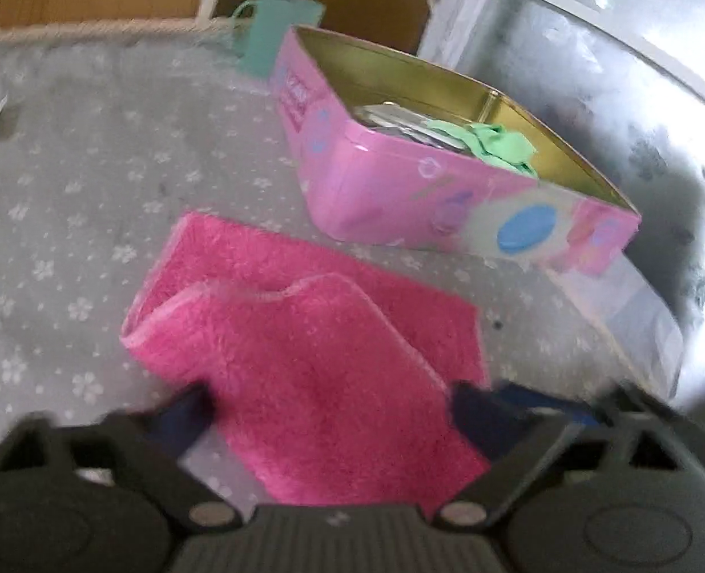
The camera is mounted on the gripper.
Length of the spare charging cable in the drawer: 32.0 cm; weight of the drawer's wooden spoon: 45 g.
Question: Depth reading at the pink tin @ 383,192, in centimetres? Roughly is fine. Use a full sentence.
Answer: The z-distance from the camera to the pink tin @ 383,192 is 22 centimeters.

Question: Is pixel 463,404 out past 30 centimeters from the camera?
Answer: No

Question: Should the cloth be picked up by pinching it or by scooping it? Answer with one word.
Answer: Pinching

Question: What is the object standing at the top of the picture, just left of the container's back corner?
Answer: It is a light green mug.

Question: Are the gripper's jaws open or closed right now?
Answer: The gripper is open.

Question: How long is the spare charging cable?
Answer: The spare charging cable is 32.0 cm long.

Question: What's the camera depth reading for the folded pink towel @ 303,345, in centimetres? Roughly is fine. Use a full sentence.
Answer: Relative to the camera, the folded pink towel @ 303,345 sits at a depth of 15 centimeters.

